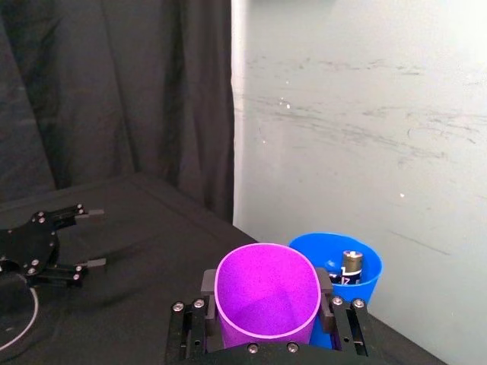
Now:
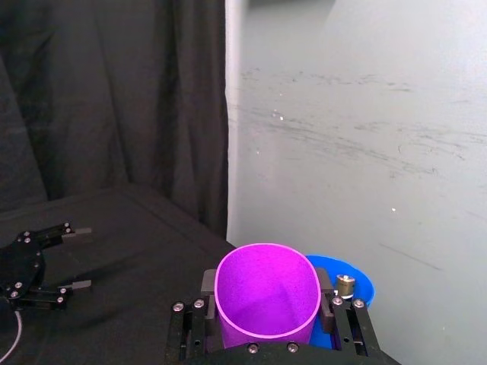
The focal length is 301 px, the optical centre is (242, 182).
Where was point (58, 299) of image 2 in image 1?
[75, 276]
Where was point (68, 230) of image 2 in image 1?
[80, 211]
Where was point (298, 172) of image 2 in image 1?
[305, 161]
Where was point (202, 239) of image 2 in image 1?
[210, 225]
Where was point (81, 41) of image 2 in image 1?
[88, 29]
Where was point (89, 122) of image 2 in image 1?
[96, 111]
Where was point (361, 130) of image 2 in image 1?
[369, 116]
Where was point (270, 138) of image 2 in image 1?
[276, 126]
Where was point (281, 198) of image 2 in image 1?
[288, 187]
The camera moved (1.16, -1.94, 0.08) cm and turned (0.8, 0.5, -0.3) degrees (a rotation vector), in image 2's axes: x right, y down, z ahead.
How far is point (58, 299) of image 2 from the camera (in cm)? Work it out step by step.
In image 1: (75, 276)
Lens distortion: small
With the camera's turn undone = (75, 276) rotated by (-0.8, -0.5, 0.3) degrees = (70, 280)
Shift in y = 280 - 299 = -19 px
Pixels from centre = 280 - 182 = 98 px
Depth = (focal length × move down - pixels from centre × move ahead) / shift = (301 × (-1.94) - 98 × 0.08) / (-19) = (-583.94 - 7.84) / (-19) = -591.78 / (-19) = 31.1 cm
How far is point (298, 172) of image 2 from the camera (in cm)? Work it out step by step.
In image 1: (305, 161)
Lens distortion: small
With the camera's turn undone = (305, 161) rotated by (-0.8, -0.5, 0.3) degrees = (302, 166)
Shift in y = 166 - 172 = -6 px, too small to triangulate
Estimated depth ≈ 78.2 cm
